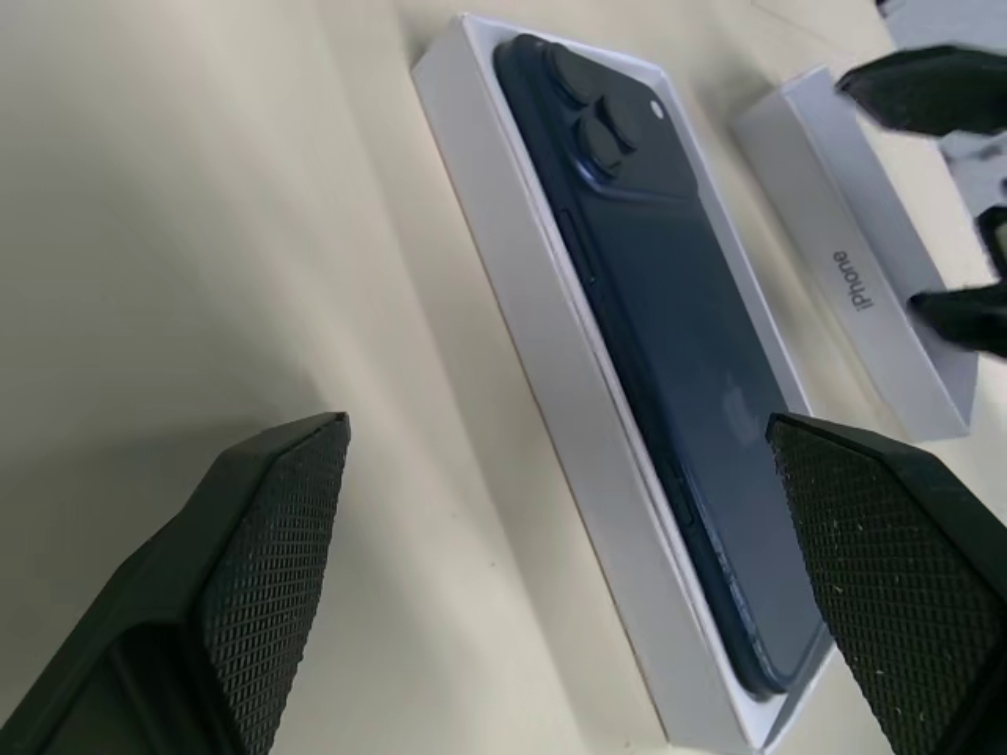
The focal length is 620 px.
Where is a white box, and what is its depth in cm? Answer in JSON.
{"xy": [823, 176], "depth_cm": 30.5}
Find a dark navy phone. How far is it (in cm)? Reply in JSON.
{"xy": [614, 169], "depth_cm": 15.4}
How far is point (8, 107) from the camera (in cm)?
9.6
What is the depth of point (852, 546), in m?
0.077
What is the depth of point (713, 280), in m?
0.182
